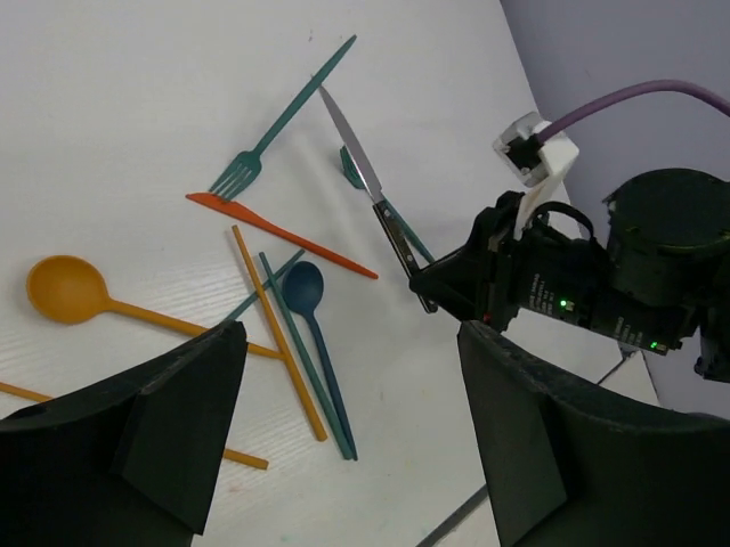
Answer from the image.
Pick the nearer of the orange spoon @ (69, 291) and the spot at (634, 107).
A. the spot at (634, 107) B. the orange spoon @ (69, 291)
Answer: B
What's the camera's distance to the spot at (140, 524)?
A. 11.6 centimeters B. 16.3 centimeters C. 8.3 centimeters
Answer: C
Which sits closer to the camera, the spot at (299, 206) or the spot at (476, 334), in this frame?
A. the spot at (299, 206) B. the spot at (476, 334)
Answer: B
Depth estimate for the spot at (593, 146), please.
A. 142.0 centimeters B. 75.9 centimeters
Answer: B
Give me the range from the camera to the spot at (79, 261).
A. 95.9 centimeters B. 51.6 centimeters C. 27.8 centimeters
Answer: C
